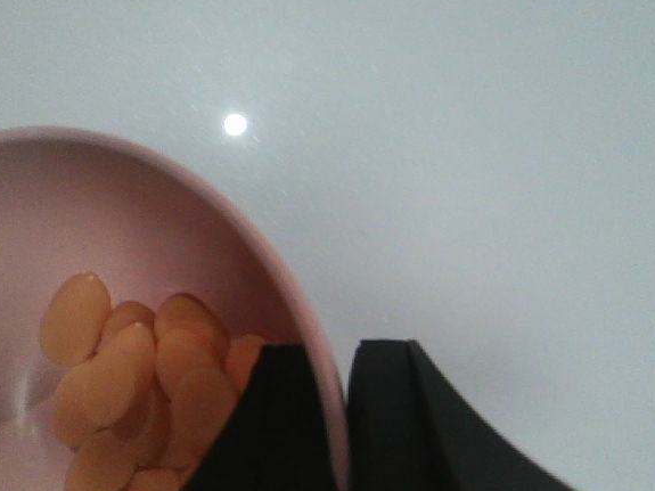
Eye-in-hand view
In this picture, how far from the camera is point (243, 456) (inches)? Digits only.
Answer: 3.1
Need depth of point (19, 289) from the camera. Answer in inches. Digits only.
Answer: 6.0
How far would I have to move to get from point (152, 322) to point (29, 269) in a straight line (inches)? Digits only.
Answer: 1.4
Please report the distance between the lens and point (336, 39). Answer in inches. Digits only.
Answer: 9.2
Point (638, 427) and point (152, 322): which of them is farther from the lens?
Answer: point (638, 427)
Looking at this photo, what's the depth of point (29, 269) (inches)? Digits only.
Answer: 5.9
